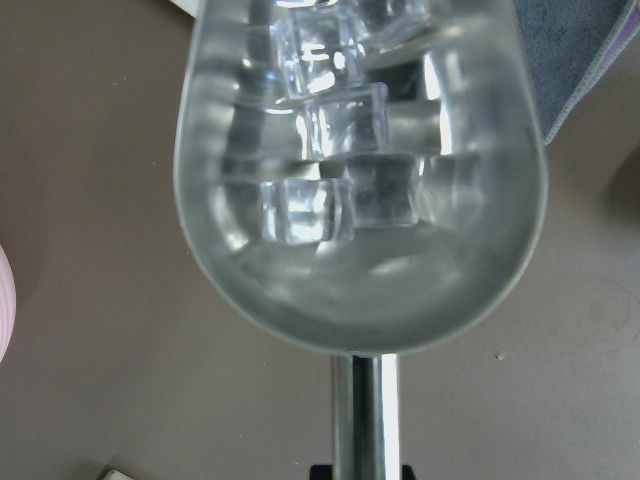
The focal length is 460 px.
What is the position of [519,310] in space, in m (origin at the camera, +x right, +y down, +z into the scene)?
(0.160, 0.058, 0.374)

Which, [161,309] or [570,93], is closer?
[570,93]

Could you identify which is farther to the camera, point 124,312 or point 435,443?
point 435,443

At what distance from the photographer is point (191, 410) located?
15.30 inches

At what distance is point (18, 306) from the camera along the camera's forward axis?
1.192ft

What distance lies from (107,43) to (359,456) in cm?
31.8

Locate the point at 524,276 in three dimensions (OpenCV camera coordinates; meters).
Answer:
(0.161, 0.030, 0.367)

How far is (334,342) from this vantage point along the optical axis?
15.8cm

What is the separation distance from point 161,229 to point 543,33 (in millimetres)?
307

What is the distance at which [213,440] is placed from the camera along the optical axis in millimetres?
396

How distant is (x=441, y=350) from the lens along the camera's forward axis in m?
0.381

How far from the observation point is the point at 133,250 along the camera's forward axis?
0.355 meters

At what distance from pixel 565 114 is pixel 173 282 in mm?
315

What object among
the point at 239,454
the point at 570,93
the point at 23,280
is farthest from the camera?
the point at 239,454

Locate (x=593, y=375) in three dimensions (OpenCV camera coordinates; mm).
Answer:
(230, 116, 390)

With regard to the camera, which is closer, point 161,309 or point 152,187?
point 152,187

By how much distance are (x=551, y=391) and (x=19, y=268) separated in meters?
0.443

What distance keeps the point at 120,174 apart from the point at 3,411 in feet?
0.753

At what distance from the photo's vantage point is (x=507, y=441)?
0.403 m

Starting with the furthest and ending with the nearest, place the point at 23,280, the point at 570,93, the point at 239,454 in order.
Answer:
the point at 239,454, the point at 23,280, the point at 570,93

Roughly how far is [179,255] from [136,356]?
94 millimetres

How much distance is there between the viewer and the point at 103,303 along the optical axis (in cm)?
36.4

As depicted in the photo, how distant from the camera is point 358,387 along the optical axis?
0.420 feet
